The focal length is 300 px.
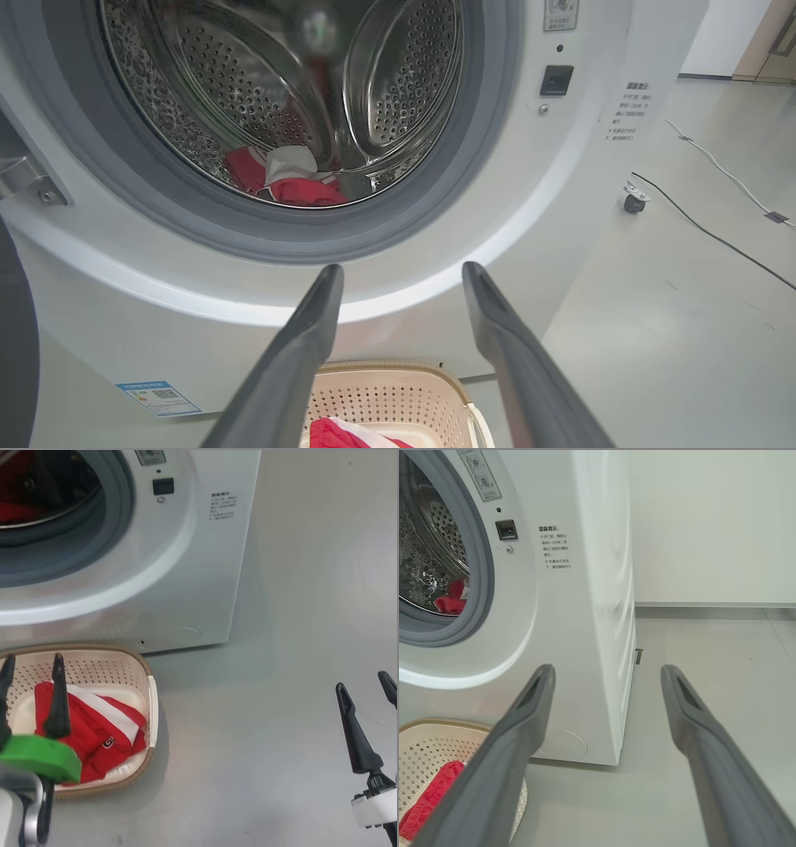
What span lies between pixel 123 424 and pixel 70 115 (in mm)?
467

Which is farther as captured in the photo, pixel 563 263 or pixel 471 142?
pixel 563 263

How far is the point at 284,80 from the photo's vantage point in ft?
1.654

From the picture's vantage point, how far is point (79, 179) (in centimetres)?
20.7

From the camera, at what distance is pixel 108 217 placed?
0.230 metres

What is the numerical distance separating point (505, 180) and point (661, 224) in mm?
892

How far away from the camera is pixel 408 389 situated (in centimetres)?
38.4

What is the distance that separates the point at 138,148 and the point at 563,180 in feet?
1.131

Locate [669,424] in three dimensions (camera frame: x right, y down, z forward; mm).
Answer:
(419, 278, 446)

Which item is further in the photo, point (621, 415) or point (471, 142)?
point (621, 415)

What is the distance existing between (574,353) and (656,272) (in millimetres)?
366

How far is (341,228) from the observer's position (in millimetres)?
283

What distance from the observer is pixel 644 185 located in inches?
39.82

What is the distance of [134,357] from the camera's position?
31.4cm

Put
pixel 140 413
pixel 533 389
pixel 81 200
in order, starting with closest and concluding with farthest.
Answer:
pixel 533 389 → pixel 81 200 → pixel 140 413

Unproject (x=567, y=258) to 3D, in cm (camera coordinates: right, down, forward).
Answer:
(17.6, 1.6, 31.3)

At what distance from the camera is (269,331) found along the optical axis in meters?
0.317

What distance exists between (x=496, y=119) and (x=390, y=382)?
0.321 meters

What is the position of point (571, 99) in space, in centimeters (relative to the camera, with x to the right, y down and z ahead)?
(12.9, -10.6, 22.0)

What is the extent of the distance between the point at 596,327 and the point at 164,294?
0.686 meters

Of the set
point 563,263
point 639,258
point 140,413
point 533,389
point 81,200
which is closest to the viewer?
point 533,389

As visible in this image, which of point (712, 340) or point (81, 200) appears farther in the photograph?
point (712, 340)

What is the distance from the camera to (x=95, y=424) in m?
0.423
